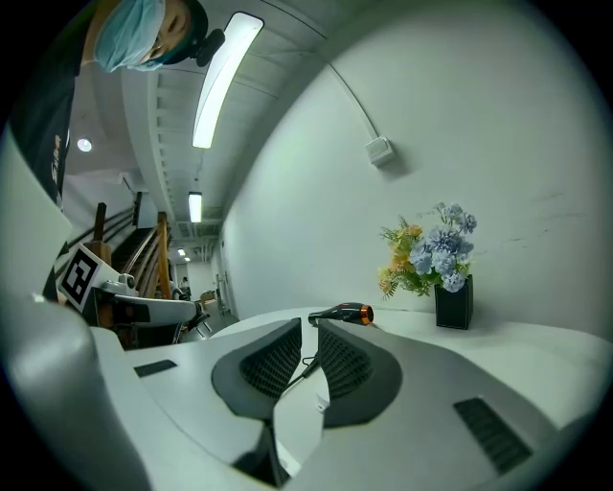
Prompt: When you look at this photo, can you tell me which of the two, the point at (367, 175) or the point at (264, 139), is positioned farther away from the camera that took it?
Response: the point at (264, 139)

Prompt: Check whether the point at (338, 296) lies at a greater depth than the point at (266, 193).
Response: nope

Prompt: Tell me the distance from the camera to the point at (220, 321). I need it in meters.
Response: 3.26 metres

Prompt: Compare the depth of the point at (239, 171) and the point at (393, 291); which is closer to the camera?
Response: the point at (393, 291)

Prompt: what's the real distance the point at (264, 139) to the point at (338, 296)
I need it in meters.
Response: 1.58 metres

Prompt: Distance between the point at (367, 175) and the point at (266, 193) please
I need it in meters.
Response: 0.97 metres

